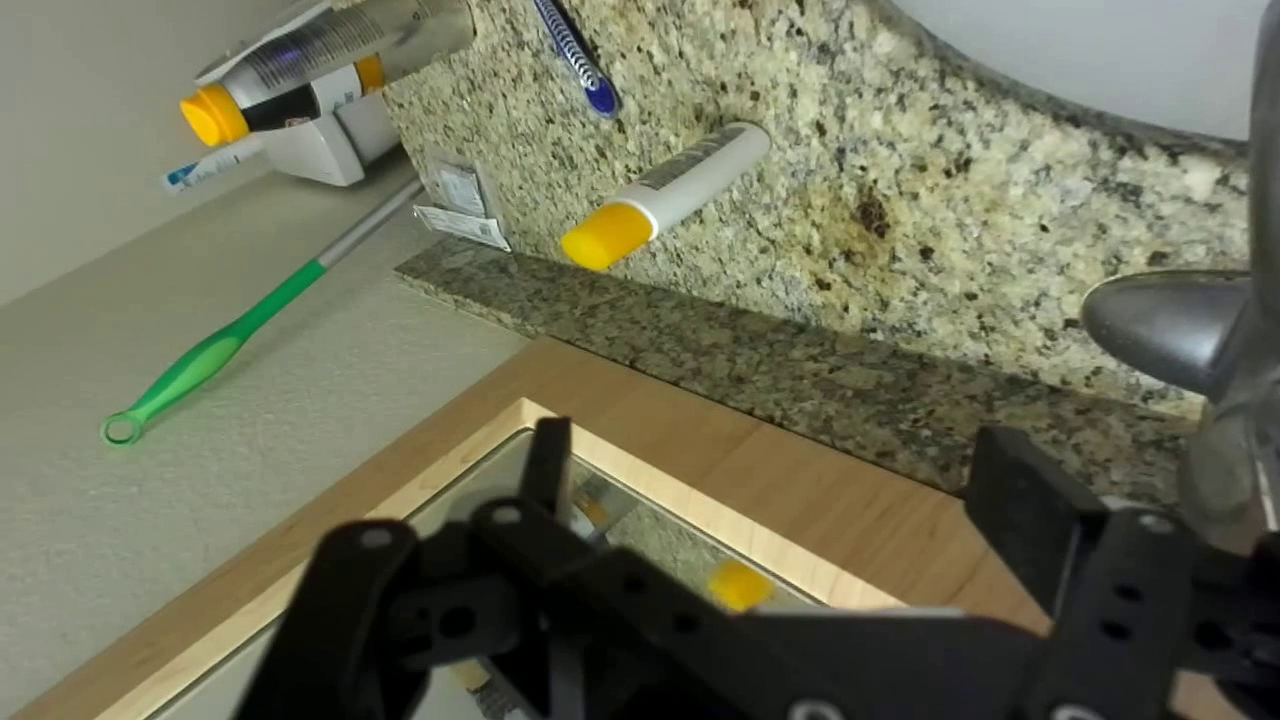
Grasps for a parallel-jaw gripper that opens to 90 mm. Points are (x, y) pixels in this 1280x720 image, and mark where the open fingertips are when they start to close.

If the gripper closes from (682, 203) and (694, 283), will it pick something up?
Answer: No

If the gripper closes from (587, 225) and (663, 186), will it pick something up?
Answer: Yes

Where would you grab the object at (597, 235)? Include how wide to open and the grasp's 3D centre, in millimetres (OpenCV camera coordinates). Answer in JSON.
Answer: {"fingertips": [[622, 180], [637, 256]], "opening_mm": 41, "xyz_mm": [-4, -68, 345]}

